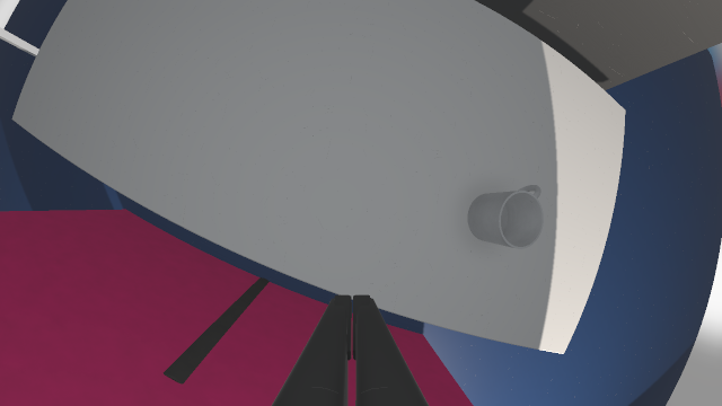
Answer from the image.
Input: Figure out the distance from the fingertips to the mug.
A. 16.5in
B. 26.6in
C. 43.0in
Output: A. 16.5in
Input: depth from camera for the surface at (428, 114)
A. 38.5in
B. 8.4in
C. 17.9in
Output: C. 17.9in
Input: Say whether the arm needs to shift left or right to align with the surface at (392, 108).
A. right
B. left
Output: A. right
Input: The surface at (428, 114), left of the hand or right of it?
A. right
B. left
Output: A. right
Input: Tell me the sideways distance I'd have to cover to line up with the surface at (351, 153). Measure in inches.
Output: 0.3in left.
Input: how much further does the gripper need to advance to be level with the surface at (351, 153)
A. 5.2in
B. 13.4in
C. 8.3in
Output: B. 13.4in
